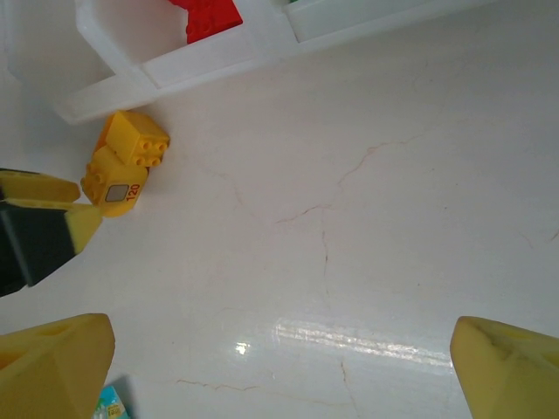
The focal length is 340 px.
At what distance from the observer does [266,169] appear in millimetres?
251

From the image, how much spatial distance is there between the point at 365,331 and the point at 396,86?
152 millimetres

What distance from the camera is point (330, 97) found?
22.2 centimetres

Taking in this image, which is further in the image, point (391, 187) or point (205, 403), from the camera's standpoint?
point (205, 403)

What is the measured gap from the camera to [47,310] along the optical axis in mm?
447

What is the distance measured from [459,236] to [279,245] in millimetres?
118

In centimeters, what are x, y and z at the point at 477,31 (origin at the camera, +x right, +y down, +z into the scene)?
(10.4, -9.3, 17.8)

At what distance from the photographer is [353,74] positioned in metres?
0.214

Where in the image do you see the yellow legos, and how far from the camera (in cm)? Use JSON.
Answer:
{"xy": [127, 161], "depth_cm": 28.6}

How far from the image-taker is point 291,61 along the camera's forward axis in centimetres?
23.6

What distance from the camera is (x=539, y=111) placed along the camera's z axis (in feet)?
0.546

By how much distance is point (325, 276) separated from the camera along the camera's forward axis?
0.762ft

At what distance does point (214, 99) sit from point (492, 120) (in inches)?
7.60

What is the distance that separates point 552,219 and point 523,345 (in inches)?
4.95

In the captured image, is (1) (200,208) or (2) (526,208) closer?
(2) (526,208)

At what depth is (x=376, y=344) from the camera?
217 millimetres

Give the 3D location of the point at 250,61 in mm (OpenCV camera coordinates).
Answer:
(-17, -93, 215)
